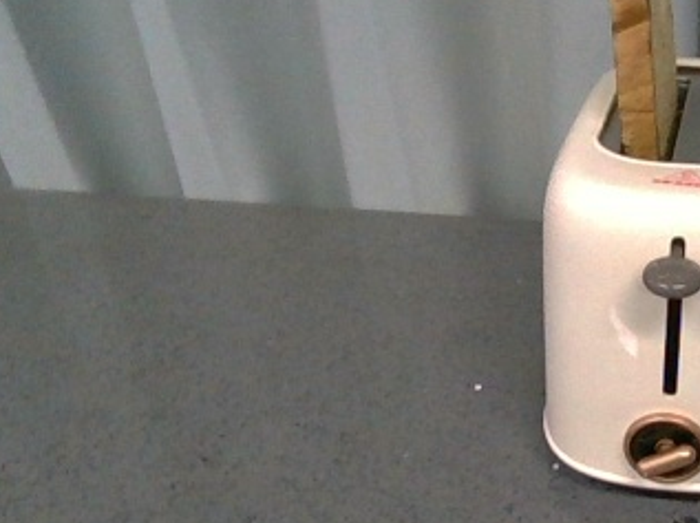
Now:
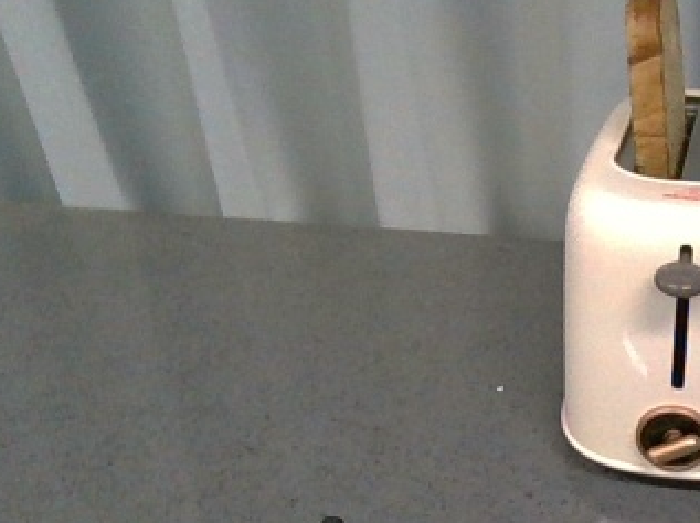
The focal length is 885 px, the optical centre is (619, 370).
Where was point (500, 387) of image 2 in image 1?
[478, 385]
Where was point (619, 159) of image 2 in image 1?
[603, 139]
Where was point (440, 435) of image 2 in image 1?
[412, 441]
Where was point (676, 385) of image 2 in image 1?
[669, 390]
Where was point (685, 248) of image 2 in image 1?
[677, 241]
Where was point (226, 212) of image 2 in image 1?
[187, 193]
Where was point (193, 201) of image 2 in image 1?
[152, 182]
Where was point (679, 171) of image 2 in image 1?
[670, 149]
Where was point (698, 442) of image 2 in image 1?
[693, 453]
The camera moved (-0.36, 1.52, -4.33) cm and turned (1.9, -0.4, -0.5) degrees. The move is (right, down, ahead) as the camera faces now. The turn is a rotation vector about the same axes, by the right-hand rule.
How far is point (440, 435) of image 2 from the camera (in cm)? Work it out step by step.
In image 1: (412, 441)
Lens distortion: small
Without the rotation = (412, 441) rotated by (-1.9, 0.4, 0.5) degrees = (417, 469)
Disparity in y = 469 - 435 = 34 px
Pixels from centre = 469 - 370 = 99 px
Depth = (focal length * move down - pixels from centre * move ahead) / disparity = (885 * 1.52 - 99 * (-4.33)) / 34 = (1345.2 - (-428.67)) / 34 = 1773.87 / 34 = 52.2 cm
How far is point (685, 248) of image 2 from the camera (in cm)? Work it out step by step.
In image 1: (677, 241)
Lens distortion: small
Without the rotation = (677, 241) rotated by (-1.9, 0.4, 0.5) degrees = (684, 271)
Disparity in y = 271 - 248 = 23 px
Pixels from centre = 271 - 370 = -99 px
Depth = (focal length * move down - pixels from centre * move ahead) / disparity = (885 * 1.52 - (-99) * (-4.33)) / 23 = (1345.2 - 428.67) / 23 = 916.53 / 23 = 39.8 cm
